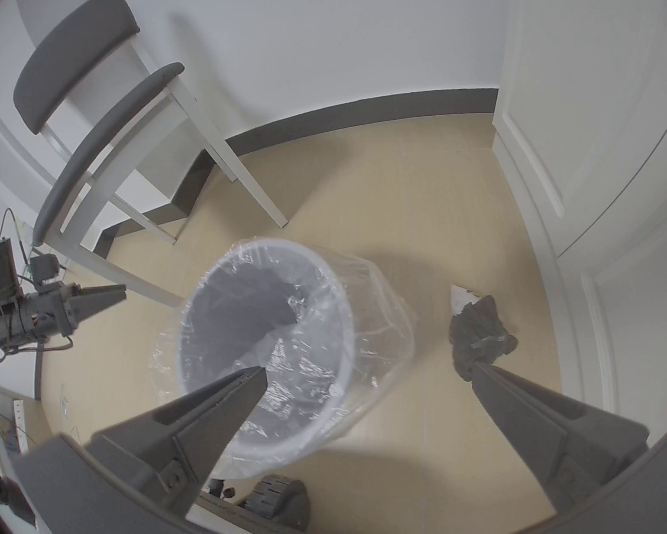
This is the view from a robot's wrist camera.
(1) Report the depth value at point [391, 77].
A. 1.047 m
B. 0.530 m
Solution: B. 0.530 m
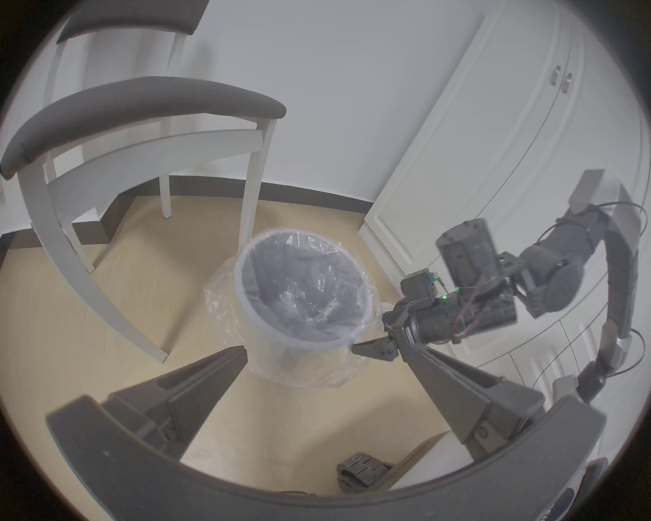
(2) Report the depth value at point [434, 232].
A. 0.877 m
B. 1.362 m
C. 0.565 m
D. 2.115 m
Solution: C. 0.565 m
